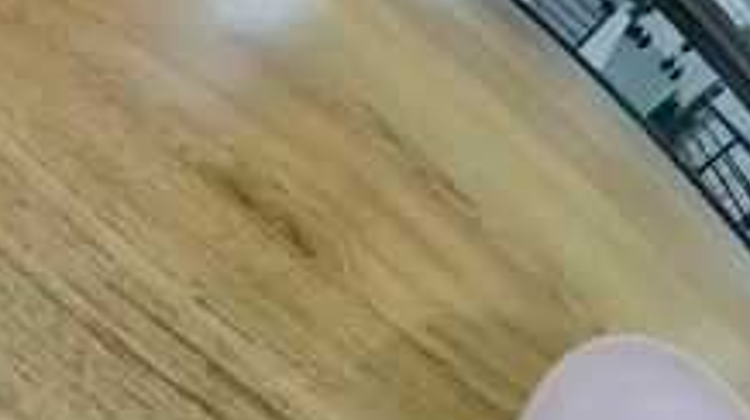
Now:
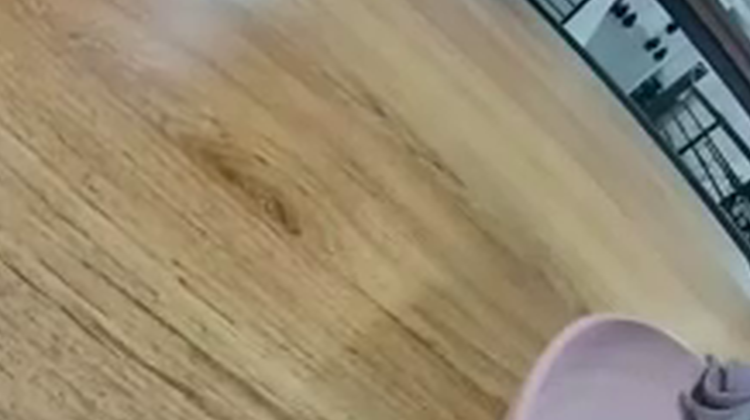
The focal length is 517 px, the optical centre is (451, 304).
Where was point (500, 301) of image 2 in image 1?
[512, 319]
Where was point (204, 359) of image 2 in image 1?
[221, 375]
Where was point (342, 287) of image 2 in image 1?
[355, 306]
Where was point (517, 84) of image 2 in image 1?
[530, 108]
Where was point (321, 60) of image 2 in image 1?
[335, 89]
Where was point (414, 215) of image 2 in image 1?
[426, 237]
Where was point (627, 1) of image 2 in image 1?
[642, 23]
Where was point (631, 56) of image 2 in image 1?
[647, 77]
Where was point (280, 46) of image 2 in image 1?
[295, 77]
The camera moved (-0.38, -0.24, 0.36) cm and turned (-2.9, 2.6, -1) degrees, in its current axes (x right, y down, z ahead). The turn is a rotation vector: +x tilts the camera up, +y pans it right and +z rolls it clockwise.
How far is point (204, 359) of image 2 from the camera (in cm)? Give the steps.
Match in image 1: (221, 375)
Lens distortion: too large to triangulate
Estimated depth ≈ 10.3 cm
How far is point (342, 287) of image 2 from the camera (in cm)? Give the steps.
Match in image 1: (355, 306)
Lens distortion: small
With the camera's turn undone = (355, 306) rotated by (2.9, -2.6, 1) degrees = (331, 278)
Parallax in x = 331 - 342 = -11 px
Pixels from centre = 331 - 451 = -120 px
Depth = (focal length × move right - pixels from centre × move ahead) / parallax = (517 × (-0.38) - (-120) × 0.36) / (-11) = (-196.46 - (-43.2)) / (-11) = -153.26 / (-11) = 13.9 cm
